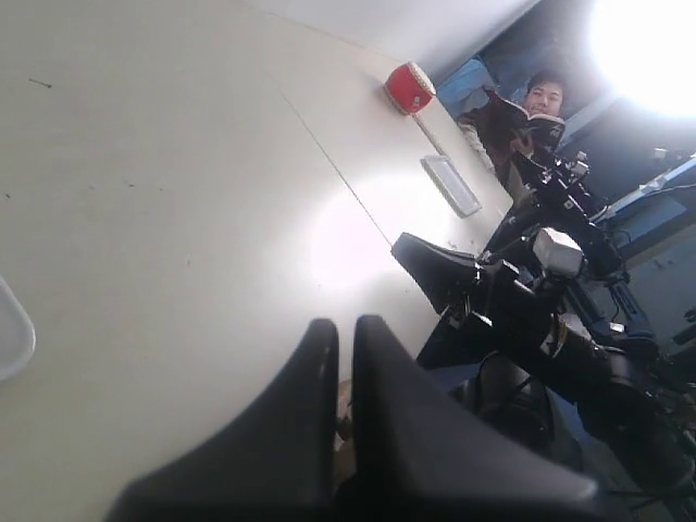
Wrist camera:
**From this vantage point, how far off is pixel (x=15, y=135)? Answer in meters.**
0.444 m

**Out of pixel (x=201, y=129) and pixel (x=128, y=367), which one is the farther away?**
Pixel (x=201, y=129)

**Which of these two is further from the camera: pixel (x=228, y=39), pixel (x=145, y=474)?**
Pixel (x=228, y=39)

**Can you tell how far pixel (x=313, y=145) is from the camera? Answer in meters.**
0.896 m

